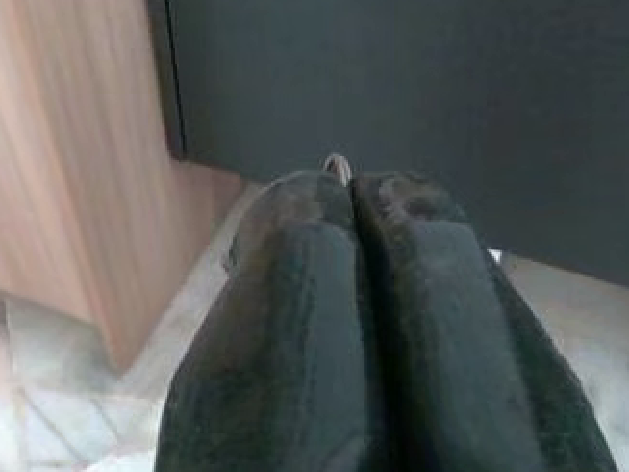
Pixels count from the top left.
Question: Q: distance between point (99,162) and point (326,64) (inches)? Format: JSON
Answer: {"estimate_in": 9.4}

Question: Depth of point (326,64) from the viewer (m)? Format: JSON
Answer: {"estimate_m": 0.713}

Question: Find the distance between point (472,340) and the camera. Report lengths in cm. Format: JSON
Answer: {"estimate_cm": 6.4}

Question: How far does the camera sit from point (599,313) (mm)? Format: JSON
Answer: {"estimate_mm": 1037}

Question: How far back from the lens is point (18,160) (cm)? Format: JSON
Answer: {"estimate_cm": 71.2}

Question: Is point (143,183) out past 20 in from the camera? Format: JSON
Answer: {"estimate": true}

